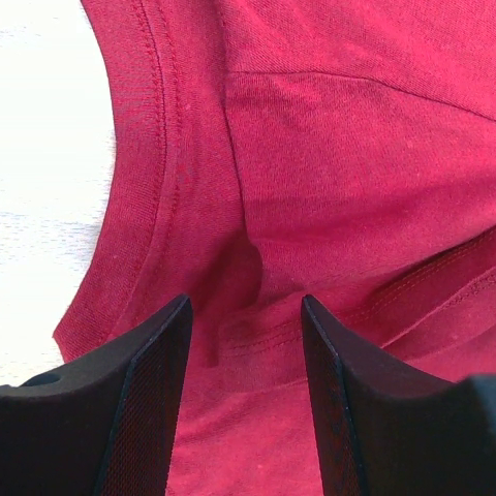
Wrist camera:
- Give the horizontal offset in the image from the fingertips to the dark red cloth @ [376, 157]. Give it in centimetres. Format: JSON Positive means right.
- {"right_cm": 5.8}
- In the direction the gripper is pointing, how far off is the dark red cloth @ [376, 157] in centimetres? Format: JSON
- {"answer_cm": 6.5}
